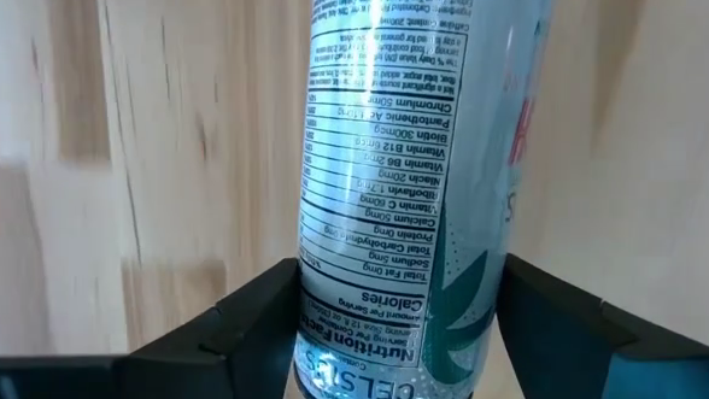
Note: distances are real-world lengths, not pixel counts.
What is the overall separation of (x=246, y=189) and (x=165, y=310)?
6.4cm

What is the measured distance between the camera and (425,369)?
0.277 feet

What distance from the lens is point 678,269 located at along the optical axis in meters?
0.16

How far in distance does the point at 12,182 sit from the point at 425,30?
17.3 cm

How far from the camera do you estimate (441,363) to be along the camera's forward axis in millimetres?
85

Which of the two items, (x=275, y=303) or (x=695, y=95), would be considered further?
(x=695, y=95)

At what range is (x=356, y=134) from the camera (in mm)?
81

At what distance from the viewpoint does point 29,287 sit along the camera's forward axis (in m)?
0.16

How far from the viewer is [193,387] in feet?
0.17

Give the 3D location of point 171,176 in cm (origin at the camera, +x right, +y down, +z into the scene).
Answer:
(-7.2, -0.9, 15.6)

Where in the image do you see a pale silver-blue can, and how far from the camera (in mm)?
(393, 168), 79 mm

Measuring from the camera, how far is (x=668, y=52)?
0.476 feet

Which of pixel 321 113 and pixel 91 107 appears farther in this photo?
pixel 91 107

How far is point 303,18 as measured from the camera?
14.5 centimetres

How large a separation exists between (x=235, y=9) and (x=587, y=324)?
5.78 inches

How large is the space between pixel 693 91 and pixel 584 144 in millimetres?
45

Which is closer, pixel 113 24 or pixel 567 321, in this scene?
pixel 567 321

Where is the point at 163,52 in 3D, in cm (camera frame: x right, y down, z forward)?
(-7.1, -5.5, 14.7)
